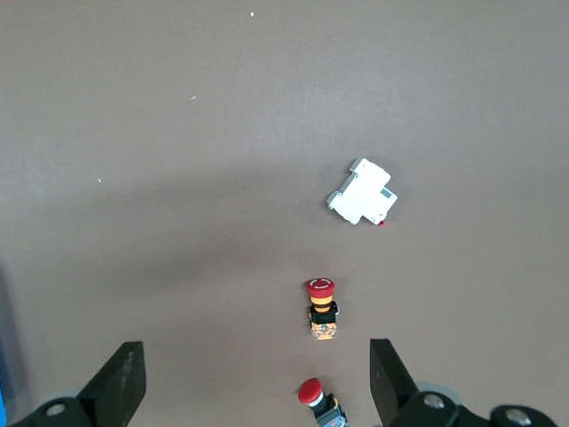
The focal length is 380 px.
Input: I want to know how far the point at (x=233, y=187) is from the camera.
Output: 511 millimetres
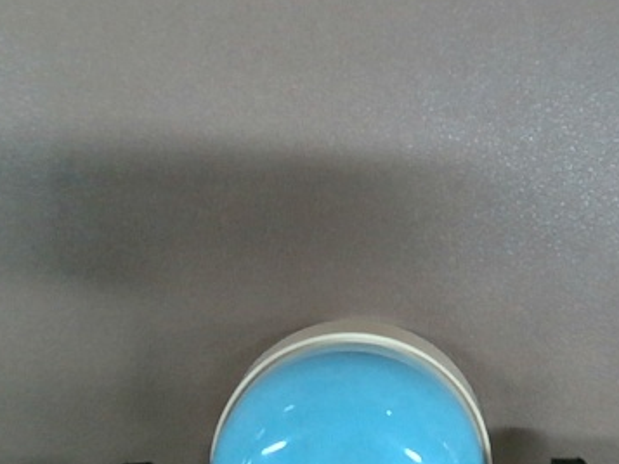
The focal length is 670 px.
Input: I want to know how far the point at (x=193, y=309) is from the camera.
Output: 162 millimetres
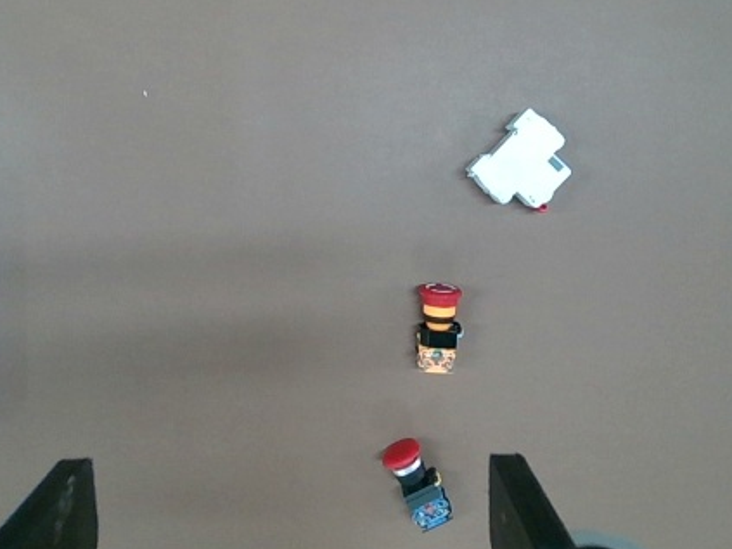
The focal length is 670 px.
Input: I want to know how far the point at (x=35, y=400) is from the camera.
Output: 650 millimetres
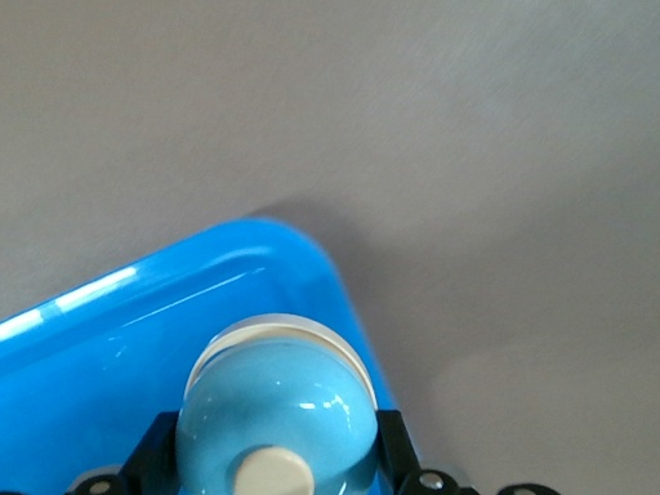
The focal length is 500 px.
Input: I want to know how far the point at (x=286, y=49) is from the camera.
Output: 214 millimetres
